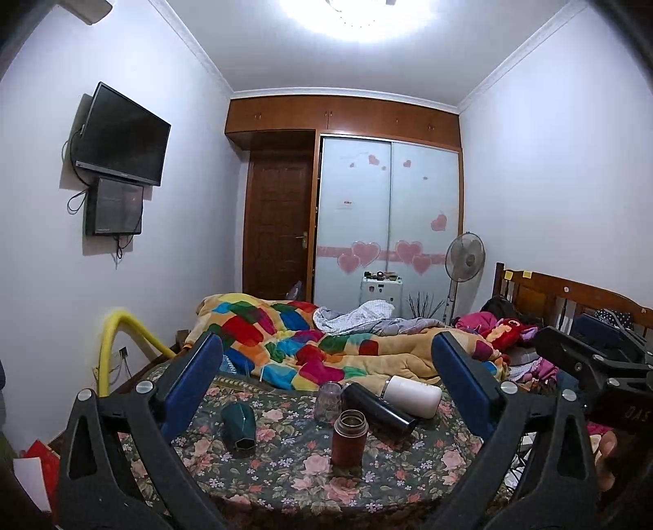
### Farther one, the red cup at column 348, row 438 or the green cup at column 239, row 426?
the green cup

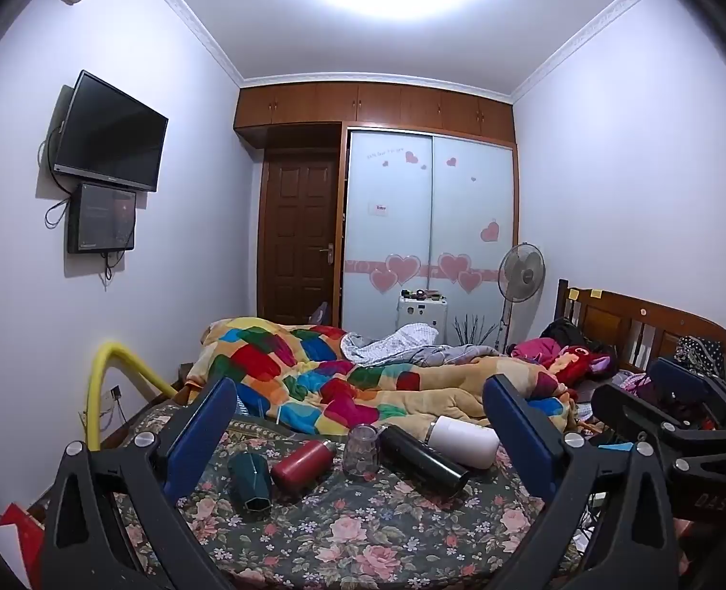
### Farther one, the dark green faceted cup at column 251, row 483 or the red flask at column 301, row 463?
the red flask

